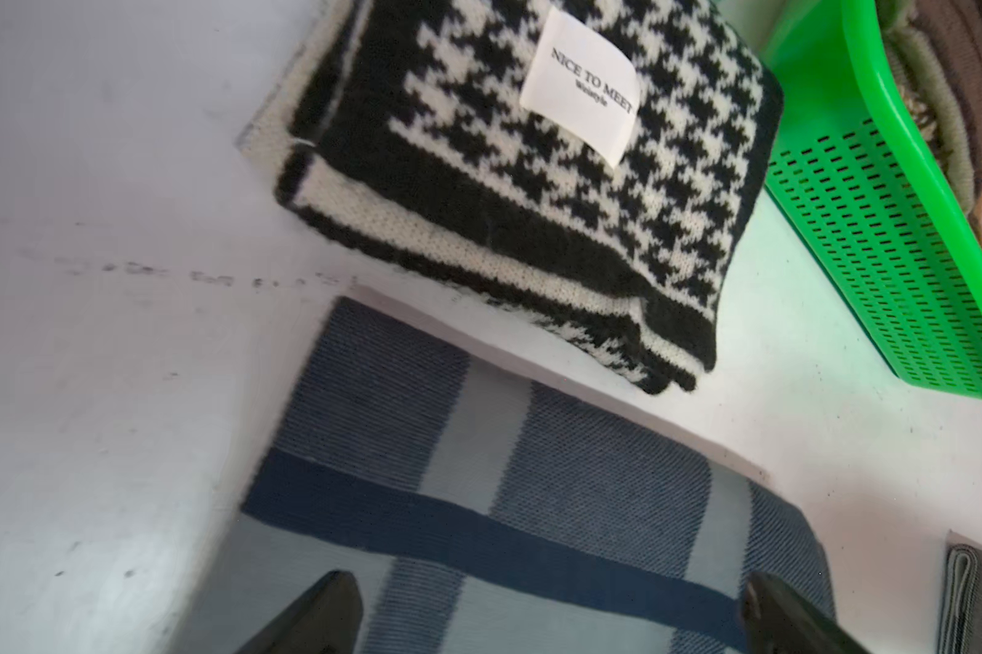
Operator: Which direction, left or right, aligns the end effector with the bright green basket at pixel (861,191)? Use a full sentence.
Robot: To line up with the bright green basket at pixel (861,191), the gripper must shift right.
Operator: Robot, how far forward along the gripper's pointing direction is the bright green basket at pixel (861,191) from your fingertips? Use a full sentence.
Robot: In the gripper's forward direction, the gap from the tips to the bright green basket at pixel (861,191) measures 19.9 centimetres.
